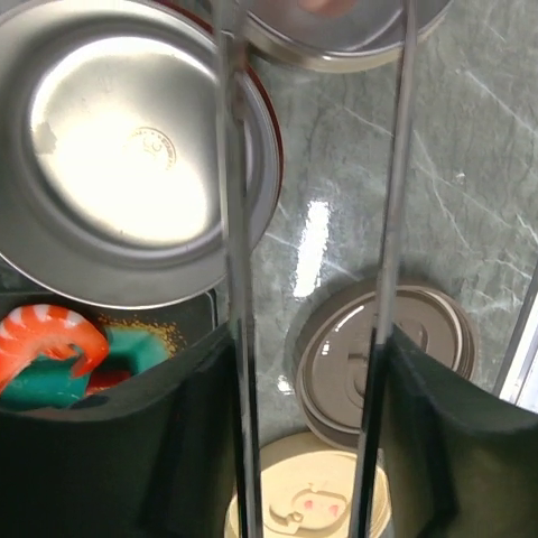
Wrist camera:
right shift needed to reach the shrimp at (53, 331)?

no

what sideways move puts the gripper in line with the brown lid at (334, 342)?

Should be 0.7 cm right.

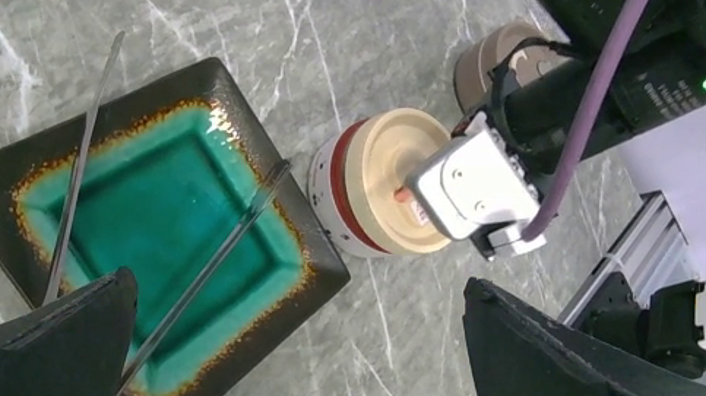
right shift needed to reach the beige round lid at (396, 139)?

yes

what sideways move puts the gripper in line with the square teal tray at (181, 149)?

Should be 9.8 cm left.

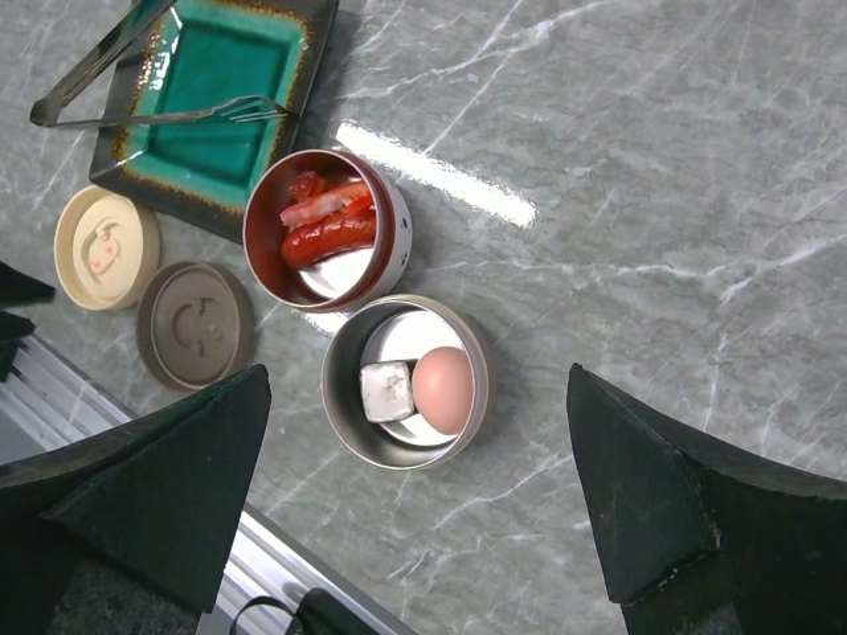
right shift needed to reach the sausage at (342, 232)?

no

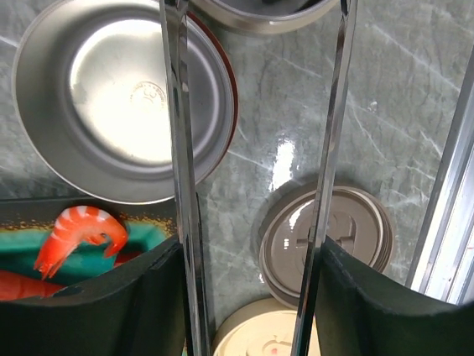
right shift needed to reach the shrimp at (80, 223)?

no

